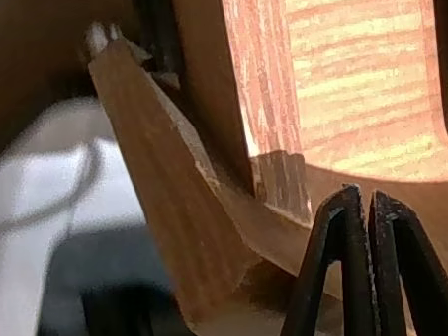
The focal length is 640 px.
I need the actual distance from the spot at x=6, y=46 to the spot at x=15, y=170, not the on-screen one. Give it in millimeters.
Estimated: 249 mm.

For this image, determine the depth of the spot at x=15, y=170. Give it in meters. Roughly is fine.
That's 0.46 m.

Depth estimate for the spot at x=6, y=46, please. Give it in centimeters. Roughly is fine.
Depth: 66 cm.

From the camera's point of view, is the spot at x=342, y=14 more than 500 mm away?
No

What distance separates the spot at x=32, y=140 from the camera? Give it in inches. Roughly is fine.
The spot at x=32, y=140 sits about 18 in away.

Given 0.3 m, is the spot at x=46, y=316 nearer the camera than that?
No

